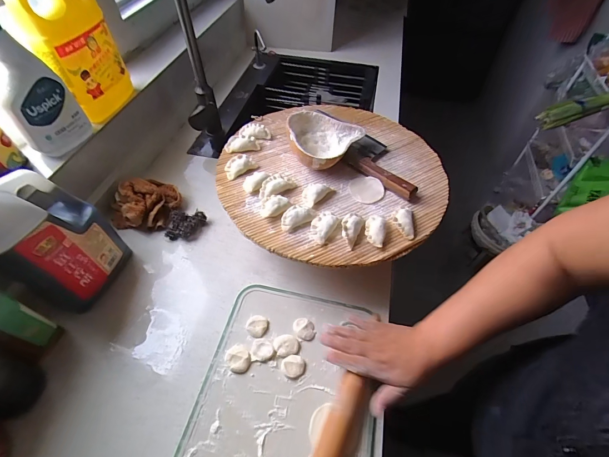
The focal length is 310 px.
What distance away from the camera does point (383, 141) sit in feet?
2.074

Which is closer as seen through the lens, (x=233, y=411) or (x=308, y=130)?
(x=233, y=411)

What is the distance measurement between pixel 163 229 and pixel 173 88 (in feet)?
1.286

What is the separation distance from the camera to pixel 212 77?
4.061 feet

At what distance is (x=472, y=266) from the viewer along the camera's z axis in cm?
136.5

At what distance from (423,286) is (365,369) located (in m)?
1.046

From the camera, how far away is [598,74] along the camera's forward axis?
1057 mm

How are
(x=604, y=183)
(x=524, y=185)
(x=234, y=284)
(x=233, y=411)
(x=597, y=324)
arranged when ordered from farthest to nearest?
(x=524, y=185), (x=604, y=183), (x=234, y=284), (x=233, y=411), (x=597, y=324)

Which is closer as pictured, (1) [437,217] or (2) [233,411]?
(2) [233,411]

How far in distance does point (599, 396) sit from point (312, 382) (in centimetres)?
34.7

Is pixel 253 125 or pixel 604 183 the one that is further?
pixel 604 183

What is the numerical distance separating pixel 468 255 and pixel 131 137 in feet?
4.438

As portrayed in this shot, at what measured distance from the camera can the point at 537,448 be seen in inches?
10.96

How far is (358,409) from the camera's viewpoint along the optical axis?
42.9 centimetres

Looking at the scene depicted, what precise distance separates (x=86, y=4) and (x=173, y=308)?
1.864 feet

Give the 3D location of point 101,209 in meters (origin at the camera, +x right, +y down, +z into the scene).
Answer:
(-0.413, -0.041, 0.637)

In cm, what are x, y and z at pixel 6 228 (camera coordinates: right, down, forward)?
(-36.6, -0.1, 38.8)

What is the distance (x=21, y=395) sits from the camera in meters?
0.431

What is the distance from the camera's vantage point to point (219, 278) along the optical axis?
1.907 feet

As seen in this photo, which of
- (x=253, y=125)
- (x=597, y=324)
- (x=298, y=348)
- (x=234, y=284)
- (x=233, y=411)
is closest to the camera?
(x=597, y=324)

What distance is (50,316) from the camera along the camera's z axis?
51.8 centimetres

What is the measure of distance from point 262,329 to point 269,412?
115mm

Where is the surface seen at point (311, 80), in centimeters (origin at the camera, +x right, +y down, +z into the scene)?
(2.8, -56.5, 115.6)
